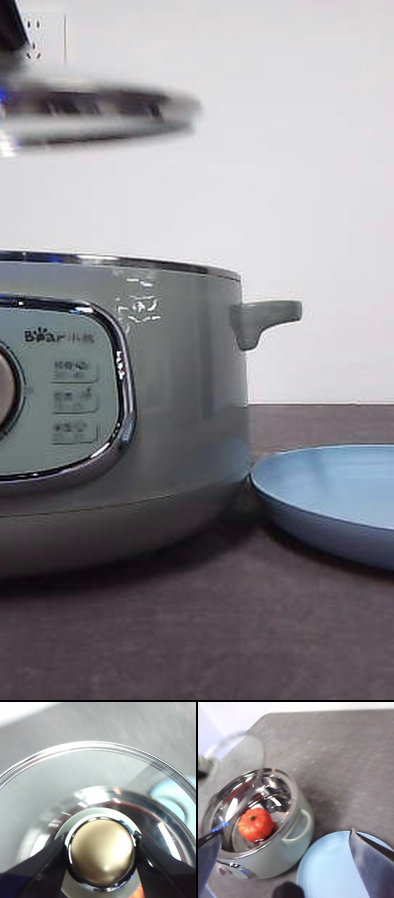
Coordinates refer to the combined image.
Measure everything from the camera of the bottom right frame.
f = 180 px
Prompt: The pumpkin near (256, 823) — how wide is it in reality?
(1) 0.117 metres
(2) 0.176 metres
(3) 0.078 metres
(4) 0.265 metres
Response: (3) 0.078 metres

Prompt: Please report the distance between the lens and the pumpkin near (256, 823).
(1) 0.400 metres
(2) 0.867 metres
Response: (1) 0.400 metres

